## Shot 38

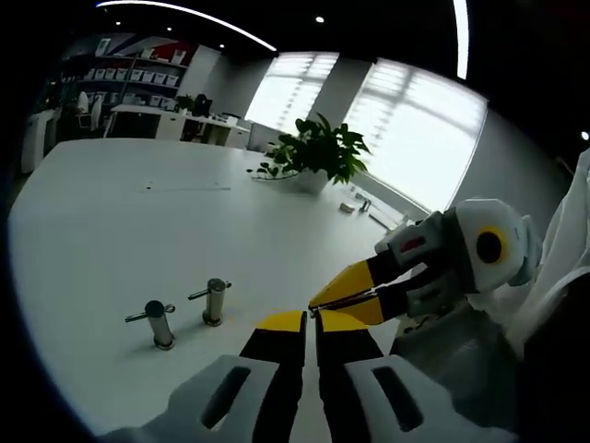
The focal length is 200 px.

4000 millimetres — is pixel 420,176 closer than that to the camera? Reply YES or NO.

YES.

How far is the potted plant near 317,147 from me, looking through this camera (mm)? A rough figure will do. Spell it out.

Eight hundred four millimetres.

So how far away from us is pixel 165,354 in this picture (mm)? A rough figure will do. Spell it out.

One hundred twenty-nine millimetres.

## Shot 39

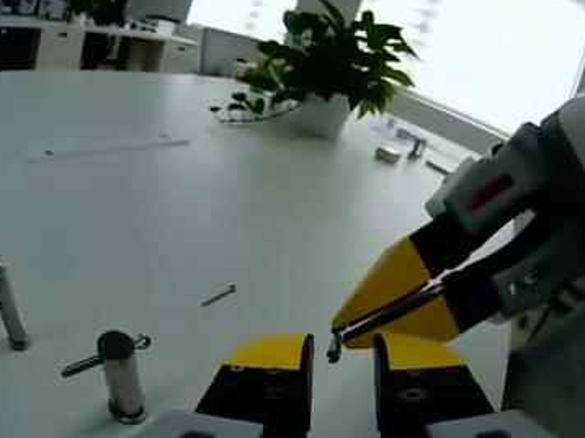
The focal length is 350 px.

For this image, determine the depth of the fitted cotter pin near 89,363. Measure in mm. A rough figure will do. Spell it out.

One hundred thirty-five millimetres.

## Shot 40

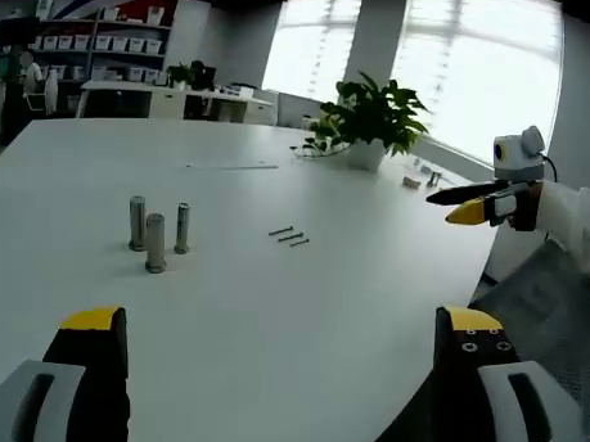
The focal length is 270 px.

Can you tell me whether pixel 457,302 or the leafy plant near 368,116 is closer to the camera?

Pixel 457,302.

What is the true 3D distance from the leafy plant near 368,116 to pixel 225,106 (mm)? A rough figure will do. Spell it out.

Three thousand one hundred twenty-six millimetres.

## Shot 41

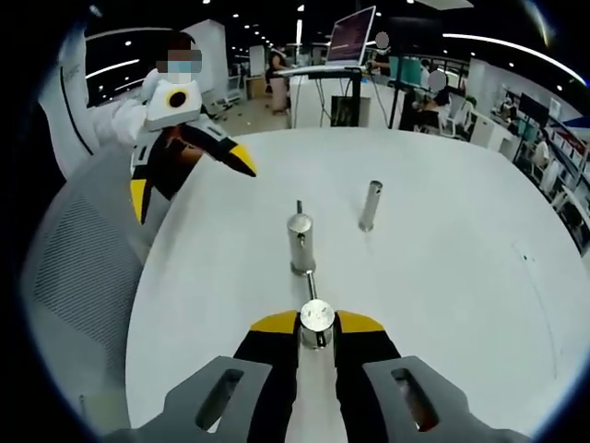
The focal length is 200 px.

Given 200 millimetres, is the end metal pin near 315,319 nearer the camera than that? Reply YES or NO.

YES.

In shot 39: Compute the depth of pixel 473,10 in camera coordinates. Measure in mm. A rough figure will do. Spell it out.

One thousand nine hundred eight millimetres.

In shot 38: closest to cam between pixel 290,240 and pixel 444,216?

Pixel 444,216.

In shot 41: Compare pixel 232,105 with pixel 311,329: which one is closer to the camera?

Pixel 311,329.

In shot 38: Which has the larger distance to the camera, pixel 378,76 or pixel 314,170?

Pixel 378,76.

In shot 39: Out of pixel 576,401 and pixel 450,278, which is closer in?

Pixel 450,278.

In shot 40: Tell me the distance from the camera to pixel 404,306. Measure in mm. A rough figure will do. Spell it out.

Three hundred thirty millimetres.

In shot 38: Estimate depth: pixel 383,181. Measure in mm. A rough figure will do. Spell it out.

Two thousand three hundred thirty-nine millimetres.

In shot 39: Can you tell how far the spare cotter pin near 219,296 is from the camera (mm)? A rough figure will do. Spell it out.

Two hundred ninety-two millimetres.

